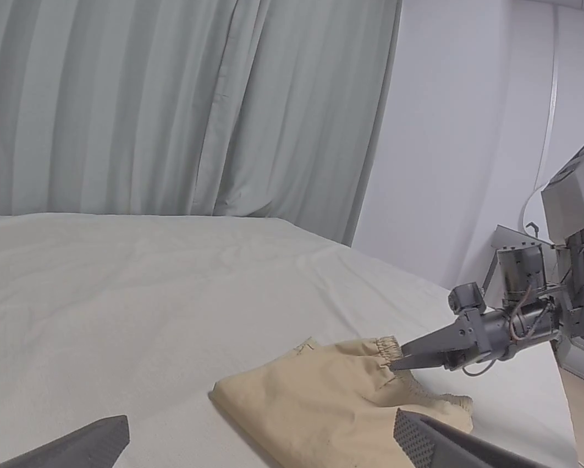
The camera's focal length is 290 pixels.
distance from camera to the spot at (412, 38): 1.93 m
distance from camera to the spot at (309, 407): 0.25 m
distance from camera to the spot at (500, 336): 0.28 m
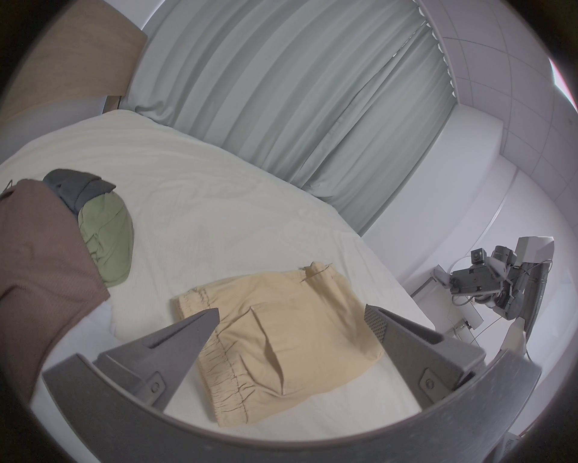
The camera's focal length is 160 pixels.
distance from camera to the spot at (365, 233): 2.08 m
distance from camera to the spot at (288, 184): 1.25 m
distance from camera to the spot at (181, 156): 0.49 m
